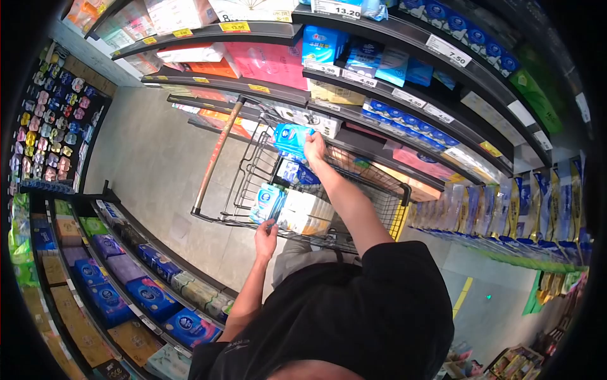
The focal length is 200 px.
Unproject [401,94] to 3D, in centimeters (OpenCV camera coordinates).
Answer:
(25.3, -24.2, 40.7)

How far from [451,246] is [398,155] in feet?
3.721

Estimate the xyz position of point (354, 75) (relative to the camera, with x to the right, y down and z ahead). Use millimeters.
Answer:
(133, -290, 424)

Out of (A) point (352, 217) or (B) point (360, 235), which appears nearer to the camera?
(B) point (360, 235)

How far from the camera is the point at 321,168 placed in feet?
1.733

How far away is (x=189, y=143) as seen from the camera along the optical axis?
5.233 ft

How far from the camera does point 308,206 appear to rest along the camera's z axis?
0.702 metres

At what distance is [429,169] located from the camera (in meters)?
0.834

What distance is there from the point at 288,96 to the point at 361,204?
1.631 feet

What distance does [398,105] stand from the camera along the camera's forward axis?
46.5cm

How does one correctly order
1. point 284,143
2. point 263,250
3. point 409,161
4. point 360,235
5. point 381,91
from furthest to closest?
point 409,161 > point 284,143 > point 263,250 > point 381,91 > point 360,235

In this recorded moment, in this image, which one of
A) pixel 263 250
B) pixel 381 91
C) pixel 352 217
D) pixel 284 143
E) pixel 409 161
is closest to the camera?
pixel 352 217

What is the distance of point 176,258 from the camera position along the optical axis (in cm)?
145.4

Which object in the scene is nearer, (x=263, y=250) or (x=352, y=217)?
(x=352, y=217)

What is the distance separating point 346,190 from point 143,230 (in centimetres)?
221.2

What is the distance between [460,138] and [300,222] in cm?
62.0

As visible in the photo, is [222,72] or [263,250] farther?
[222,72]

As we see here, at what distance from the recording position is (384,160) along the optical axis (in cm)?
92.3

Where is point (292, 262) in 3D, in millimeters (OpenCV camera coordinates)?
(-35, 266, 673)

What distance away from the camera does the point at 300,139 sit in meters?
0.640

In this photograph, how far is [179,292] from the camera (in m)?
1.140

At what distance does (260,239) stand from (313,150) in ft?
0.990

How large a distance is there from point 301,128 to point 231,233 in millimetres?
1173
